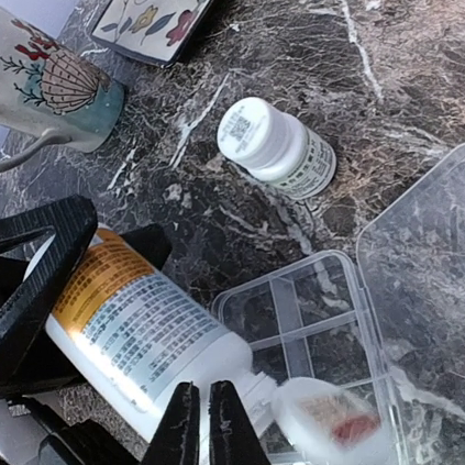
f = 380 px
Operator: In a depth visualization where nearer surfaces are drawn brighter, which would appear brighter, the shell-patterned mug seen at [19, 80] or the small white-capped bottle seen at [263, 139]?
Robot: The small white-capped bottle
Operator: Does the small white-capped bottle seen at [263, 139] need a bigger clear spot on the shelf than the shell-patterned mug before the robot sets it down?
Robot: No
Operator: Of the small white-capped bottle seen at [263, 139] or the shell-patterned mug, which one would someone be wrong to call the one on the left in this photo?
Robot: The small white-capped bottle
Operator: Which would use up more space in a suitcase: the shell-patterned mug or the small white-capped bottle seen at [263, 139]?
Robot: The shell-patterned mug
Operator: For an observer opposite the camera and looking at it, does the small white-capped bottle seen at [263, 139] appear to the right of the shell-patterned mug?
Robot: No
